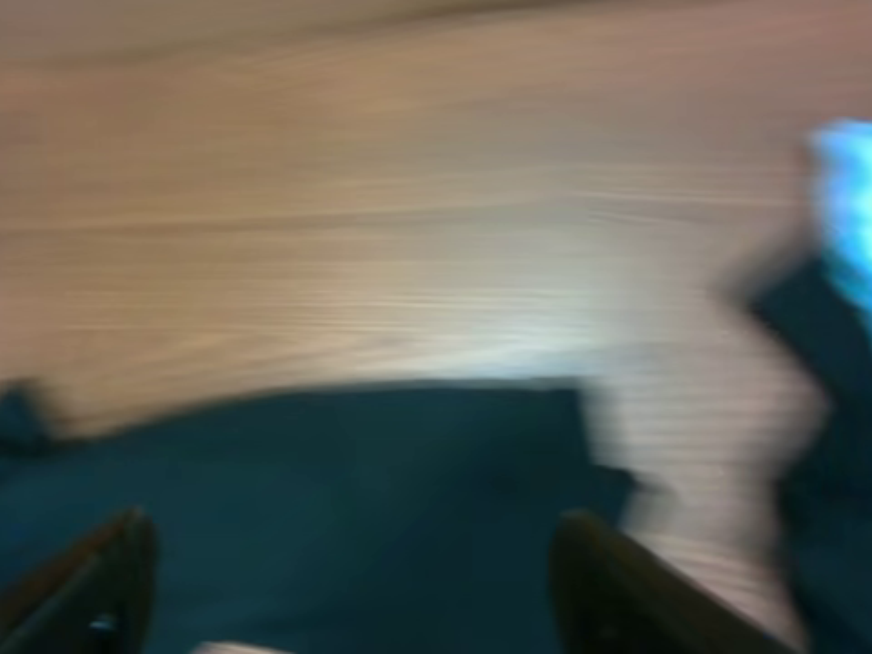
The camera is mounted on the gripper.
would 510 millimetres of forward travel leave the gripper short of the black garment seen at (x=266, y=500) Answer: No
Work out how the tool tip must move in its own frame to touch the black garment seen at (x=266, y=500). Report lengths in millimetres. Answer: Left: 61 millimetres, down: 213 millimetres and forward: 253 millimetres
